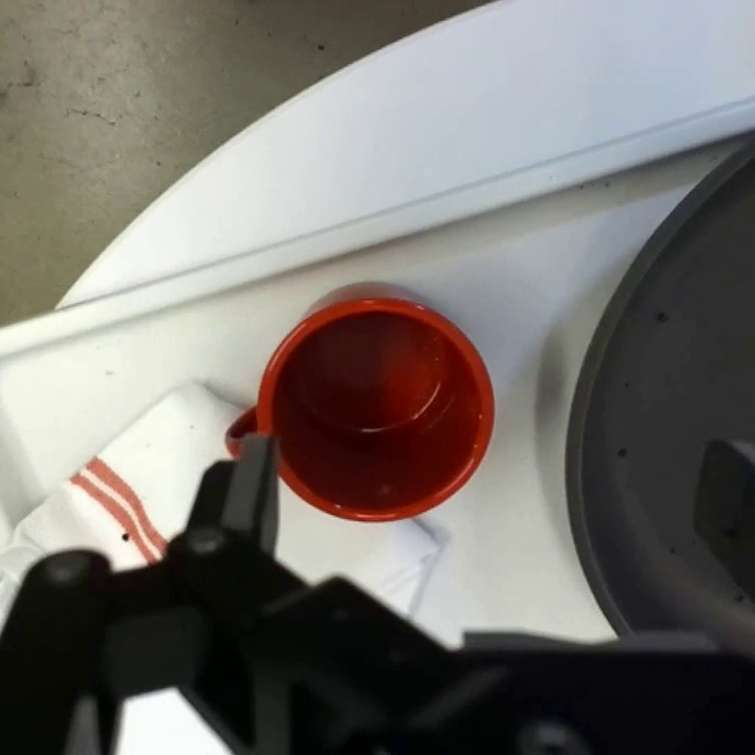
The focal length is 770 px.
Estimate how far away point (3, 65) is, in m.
1.09
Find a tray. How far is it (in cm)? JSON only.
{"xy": [38, 378], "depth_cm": 39.1}
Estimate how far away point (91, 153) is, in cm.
112.0
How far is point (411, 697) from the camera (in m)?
0.08
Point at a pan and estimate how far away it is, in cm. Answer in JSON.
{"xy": [717, 261], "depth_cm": 34.9}
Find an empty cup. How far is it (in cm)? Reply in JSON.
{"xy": [378, 419], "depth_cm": 38.0}
